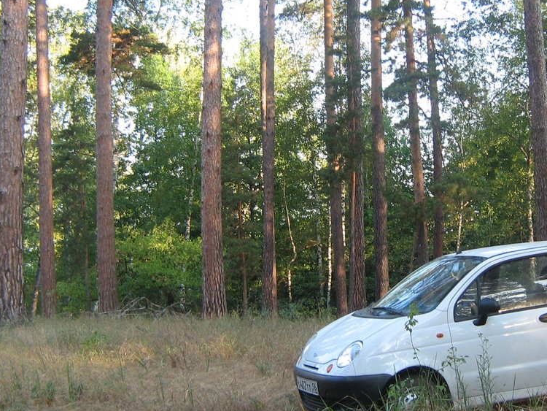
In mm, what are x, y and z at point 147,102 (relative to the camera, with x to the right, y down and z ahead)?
(-6889, -5682, 37098)

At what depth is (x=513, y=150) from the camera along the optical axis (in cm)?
2994

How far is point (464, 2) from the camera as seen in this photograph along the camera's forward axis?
79.1 feet

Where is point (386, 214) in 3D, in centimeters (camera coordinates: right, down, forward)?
(358, 30, 2083)

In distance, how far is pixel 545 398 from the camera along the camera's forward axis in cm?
608

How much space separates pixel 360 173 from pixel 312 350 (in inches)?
637

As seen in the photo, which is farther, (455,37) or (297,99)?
(297,99)

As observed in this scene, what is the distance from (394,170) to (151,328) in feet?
89.3

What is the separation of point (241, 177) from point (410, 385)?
24.7 m

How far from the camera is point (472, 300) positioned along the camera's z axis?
248 inches

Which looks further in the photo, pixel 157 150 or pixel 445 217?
pixel 157 150

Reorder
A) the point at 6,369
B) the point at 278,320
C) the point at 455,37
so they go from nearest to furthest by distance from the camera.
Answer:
1. the point at 6,369
2. the point at 278,320
3. the point at 455,37

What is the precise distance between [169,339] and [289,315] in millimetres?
6448

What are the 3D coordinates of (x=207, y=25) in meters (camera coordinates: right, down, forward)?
(-1.51, -4.15, 15.33)

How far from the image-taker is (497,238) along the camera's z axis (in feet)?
106

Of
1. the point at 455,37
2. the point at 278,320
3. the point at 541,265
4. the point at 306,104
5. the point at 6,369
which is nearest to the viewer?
the point at 541,265

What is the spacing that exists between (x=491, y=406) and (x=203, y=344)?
6008 millimetres

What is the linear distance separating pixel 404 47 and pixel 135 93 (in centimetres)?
1671

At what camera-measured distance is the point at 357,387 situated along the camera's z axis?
19.3 feet

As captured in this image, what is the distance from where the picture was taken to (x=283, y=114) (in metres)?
35.7

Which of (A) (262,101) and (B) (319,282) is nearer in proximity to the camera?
(A) (262,101)

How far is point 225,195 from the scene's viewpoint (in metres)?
30.6

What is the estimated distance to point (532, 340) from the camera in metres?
6.21
